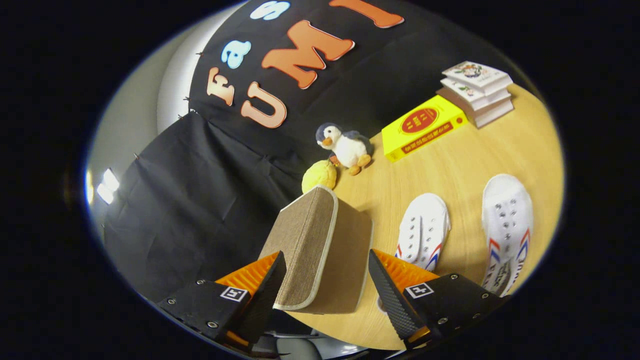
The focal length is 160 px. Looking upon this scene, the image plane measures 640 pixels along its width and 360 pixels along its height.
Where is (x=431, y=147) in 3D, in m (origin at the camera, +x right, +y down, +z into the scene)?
(0.285, -0.119, 0.362)

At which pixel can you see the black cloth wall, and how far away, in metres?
[200,200], 0.844 metres

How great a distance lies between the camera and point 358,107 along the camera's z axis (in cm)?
66.7

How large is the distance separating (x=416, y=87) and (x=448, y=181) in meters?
0.518

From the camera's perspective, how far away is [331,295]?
216 mm

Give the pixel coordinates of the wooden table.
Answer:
(475, 149)

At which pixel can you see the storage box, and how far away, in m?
[320, 245], 0.259 m

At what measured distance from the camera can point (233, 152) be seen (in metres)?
1.063

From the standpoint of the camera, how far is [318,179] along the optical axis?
2.095 ft

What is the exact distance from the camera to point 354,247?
302 mm

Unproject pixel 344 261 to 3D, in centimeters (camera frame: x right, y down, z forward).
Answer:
(3.5, 15.6, 26.9)

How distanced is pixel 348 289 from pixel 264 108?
1.013m

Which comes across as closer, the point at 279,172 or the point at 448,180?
the point at 448,180

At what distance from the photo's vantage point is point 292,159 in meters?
1.128

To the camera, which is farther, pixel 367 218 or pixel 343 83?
pixel 343 83

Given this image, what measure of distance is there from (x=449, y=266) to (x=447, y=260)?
13 millimetres

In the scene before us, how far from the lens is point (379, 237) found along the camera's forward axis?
33.1cm

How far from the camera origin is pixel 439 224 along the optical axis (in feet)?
0.648

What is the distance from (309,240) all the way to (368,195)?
27.8cm

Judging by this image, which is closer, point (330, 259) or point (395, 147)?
point (330, 259)
